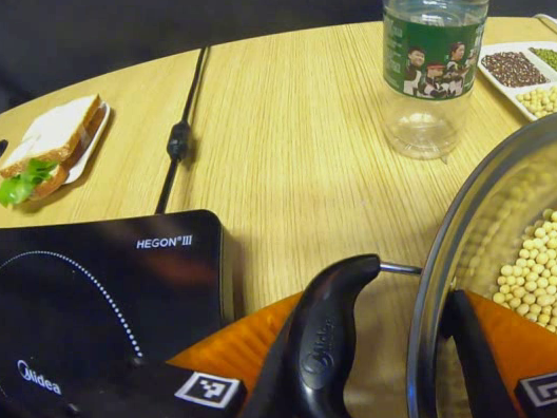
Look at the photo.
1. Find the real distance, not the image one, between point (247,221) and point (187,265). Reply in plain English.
I get 73 millimetres.
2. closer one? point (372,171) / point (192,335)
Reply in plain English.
Point (192,335).
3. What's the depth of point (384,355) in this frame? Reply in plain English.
161 millimetres from the camera.
